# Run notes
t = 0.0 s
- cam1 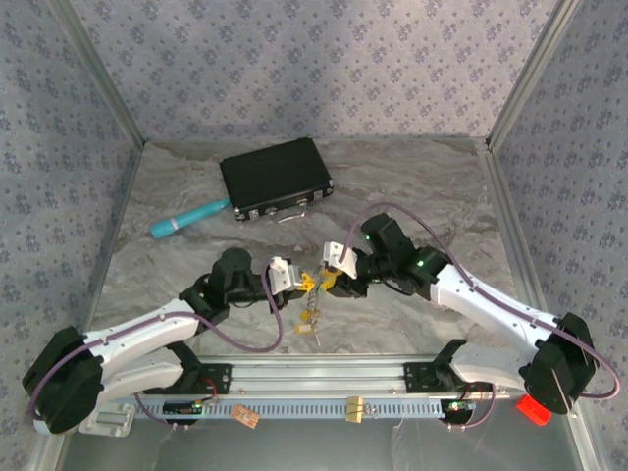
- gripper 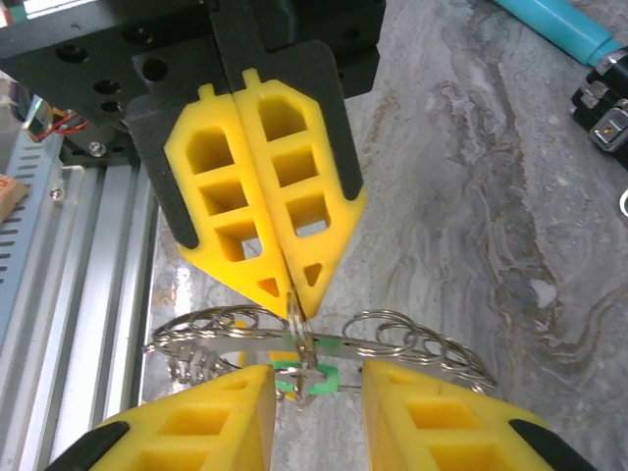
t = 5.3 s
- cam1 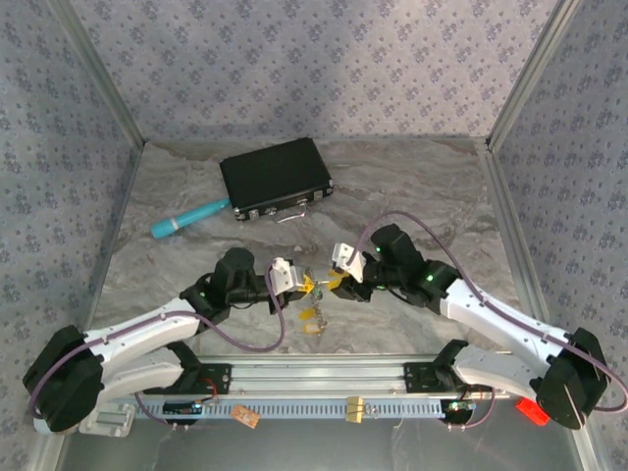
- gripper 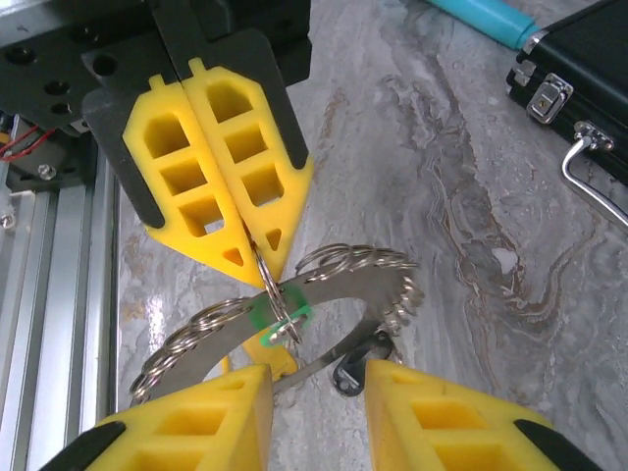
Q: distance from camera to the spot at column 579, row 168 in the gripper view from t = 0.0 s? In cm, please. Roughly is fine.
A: 33
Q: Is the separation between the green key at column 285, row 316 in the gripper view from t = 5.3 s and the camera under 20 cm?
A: yep
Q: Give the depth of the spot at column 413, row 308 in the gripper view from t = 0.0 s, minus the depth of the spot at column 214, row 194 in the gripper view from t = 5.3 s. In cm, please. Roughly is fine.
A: 17
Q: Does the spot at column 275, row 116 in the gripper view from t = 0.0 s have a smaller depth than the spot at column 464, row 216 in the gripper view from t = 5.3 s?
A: yep
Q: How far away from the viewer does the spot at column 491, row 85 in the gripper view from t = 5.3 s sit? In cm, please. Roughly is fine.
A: 40
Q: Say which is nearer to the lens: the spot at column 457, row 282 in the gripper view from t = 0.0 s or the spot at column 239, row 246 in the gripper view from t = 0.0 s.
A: spot at column 239, row 246 in the gripper view from t = 0.0 s
